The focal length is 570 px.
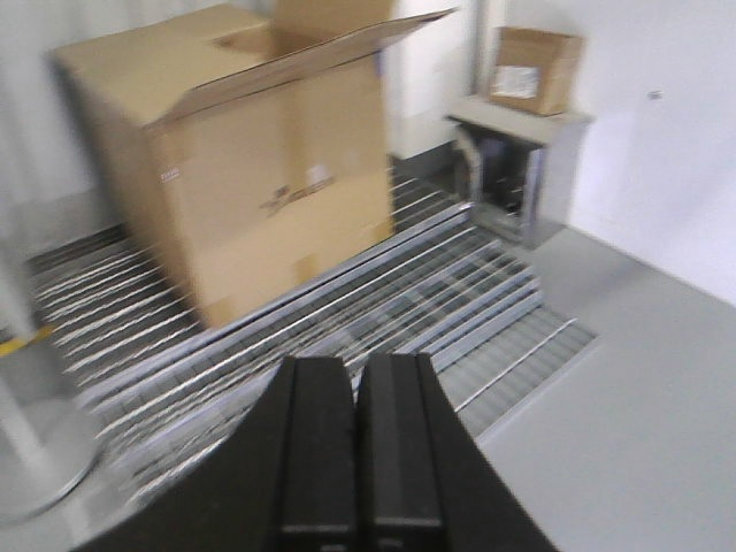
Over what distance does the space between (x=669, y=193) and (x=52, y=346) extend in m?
1.637

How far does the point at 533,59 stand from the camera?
1516 millimetres

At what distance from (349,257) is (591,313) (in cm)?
64.4

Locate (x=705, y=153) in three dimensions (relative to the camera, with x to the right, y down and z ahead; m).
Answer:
(0.828, -0.228, 1.354)

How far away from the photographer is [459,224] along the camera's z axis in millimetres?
1524

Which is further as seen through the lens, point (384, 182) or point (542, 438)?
point (384, 182)

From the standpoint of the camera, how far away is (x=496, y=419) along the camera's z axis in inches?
47.46

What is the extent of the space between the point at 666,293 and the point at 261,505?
163.2 centimetres

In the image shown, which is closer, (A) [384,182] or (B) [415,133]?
(A) [384,182]

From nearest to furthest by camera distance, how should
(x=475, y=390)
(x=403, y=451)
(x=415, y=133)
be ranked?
(x=403, y=451) < (x=475, y=390) < (x=415, y=133)

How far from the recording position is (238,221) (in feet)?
3.583

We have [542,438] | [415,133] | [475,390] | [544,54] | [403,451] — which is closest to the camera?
[403,451]

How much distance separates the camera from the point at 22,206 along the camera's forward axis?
5.009ft

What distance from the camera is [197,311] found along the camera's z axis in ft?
3.889

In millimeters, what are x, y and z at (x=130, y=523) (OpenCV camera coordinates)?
(-31, 37, 77)

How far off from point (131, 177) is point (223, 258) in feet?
0.892

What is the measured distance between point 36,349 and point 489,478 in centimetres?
164.6

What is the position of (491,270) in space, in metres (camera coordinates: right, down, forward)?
(0.336, 0.052, 1.404)

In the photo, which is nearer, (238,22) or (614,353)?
(614,353)

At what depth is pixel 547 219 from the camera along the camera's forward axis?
1.690 meters

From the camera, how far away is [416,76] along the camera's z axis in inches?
73.32

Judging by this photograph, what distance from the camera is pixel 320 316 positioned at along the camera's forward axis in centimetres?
128.0

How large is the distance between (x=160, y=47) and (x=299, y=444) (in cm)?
127.6
